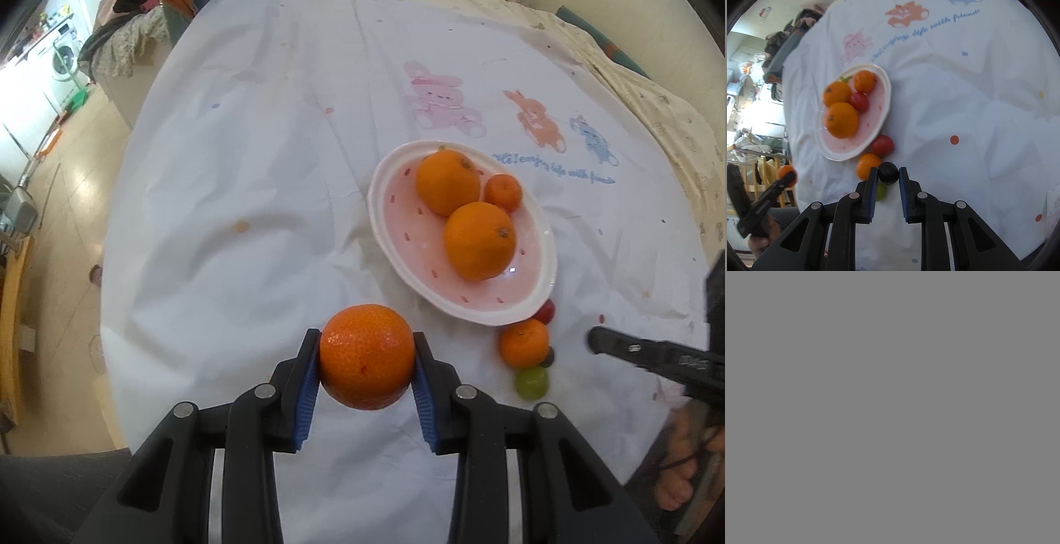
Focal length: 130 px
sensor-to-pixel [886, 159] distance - 7.3 inches.
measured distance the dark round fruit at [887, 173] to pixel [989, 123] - 5.1 inches.
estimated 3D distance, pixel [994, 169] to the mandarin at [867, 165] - 6.4 inches.
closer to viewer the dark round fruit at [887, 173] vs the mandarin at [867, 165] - The dark round fruit.
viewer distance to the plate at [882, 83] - 8.0 inches.
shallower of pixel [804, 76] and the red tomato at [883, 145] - The red tomato at [883, 145].
